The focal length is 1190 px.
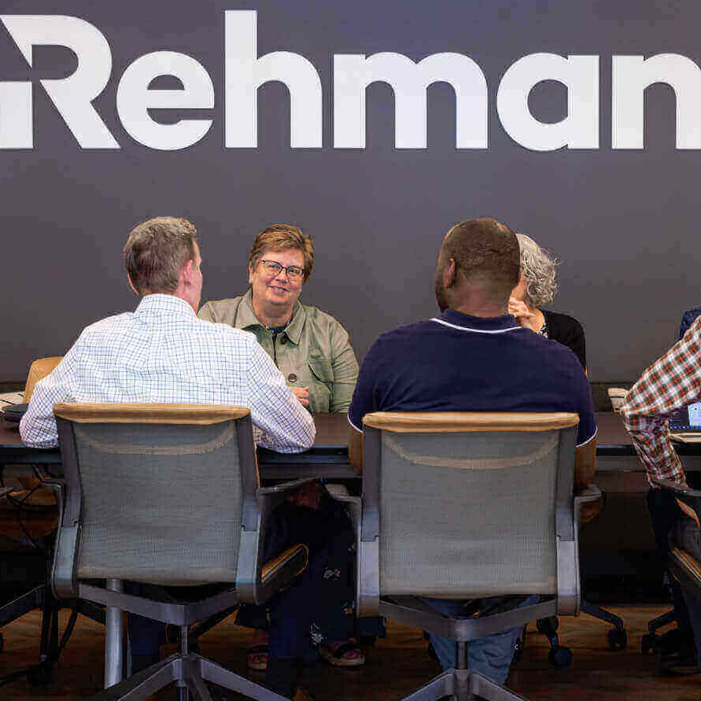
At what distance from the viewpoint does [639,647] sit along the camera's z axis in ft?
14.2

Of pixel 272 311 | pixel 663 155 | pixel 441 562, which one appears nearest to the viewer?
pixel 441 562

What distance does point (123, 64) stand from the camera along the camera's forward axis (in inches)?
217

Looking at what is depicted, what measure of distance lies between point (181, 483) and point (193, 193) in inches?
111

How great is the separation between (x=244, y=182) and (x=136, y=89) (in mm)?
651

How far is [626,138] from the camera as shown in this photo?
5486mm

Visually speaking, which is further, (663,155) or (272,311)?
(663,155)

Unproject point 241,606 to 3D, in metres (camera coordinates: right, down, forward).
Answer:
(-0.34, 0.81, 3.78)

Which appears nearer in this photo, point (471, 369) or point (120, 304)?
point (471, 369)

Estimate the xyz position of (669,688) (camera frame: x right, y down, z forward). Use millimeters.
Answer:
(1030, 1088, 3804)

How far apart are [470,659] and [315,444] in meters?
0.73

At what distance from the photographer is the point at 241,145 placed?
5.54 metres

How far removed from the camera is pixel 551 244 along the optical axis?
5559 millimetres

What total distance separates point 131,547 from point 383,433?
717mm

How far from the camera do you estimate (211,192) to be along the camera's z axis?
18.3 feet

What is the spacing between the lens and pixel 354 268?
5.60m

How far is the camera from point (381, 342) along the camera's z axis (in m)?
3.00

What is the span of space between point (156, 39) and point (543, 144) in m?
1.86

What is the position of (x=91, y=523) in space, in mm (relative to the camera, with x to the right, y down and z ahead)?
(-653, 437, 3037)

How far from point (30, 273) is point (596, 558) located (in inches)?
115

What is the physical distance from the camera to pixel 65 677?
3.94m

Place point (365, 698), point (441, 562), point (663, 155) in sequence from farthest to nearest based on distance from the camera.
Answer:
point (663, 155) → point (365, 698) → point (441, 562)
